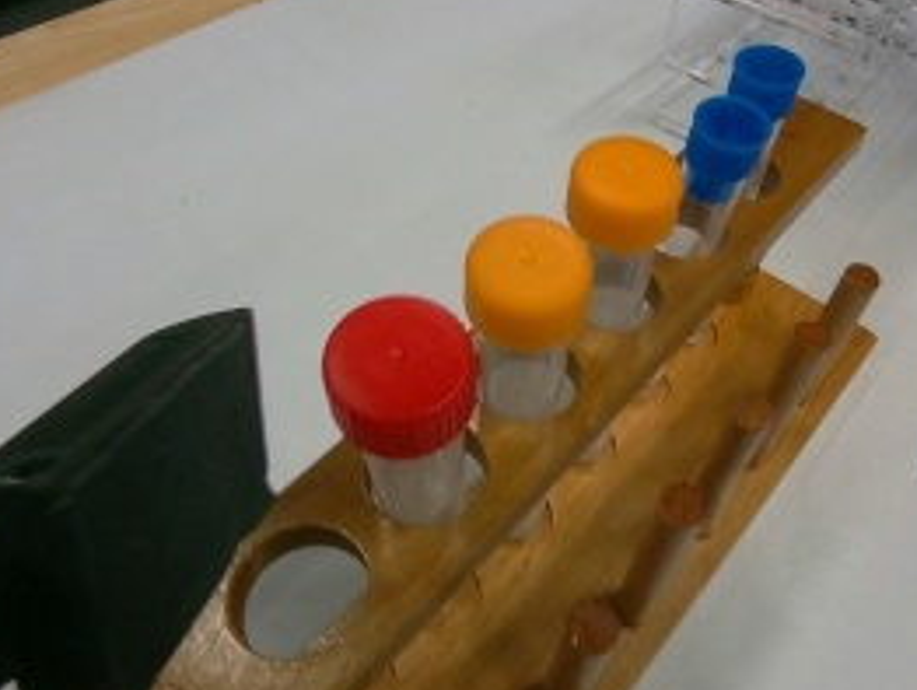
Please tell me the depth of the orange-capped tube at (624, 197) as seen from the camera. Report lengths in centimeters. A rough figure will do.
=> It's about 13 cm away.
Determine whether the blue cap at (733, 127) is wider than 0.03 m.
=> no
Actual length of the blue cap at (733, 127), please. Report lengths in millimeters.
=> I make the blue cap at (733, 127) about 22 mm.
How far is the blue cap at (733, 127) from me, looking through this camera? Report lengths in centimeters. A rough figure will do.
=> That's 16 cm.
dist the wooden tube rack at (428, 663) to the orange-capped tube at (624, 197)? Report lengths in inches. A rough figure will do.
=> Somewhere around 5 in.
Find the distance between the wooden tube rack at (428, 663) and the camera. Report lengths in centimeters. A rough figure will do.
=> It's roughly 19 cm from the lens.
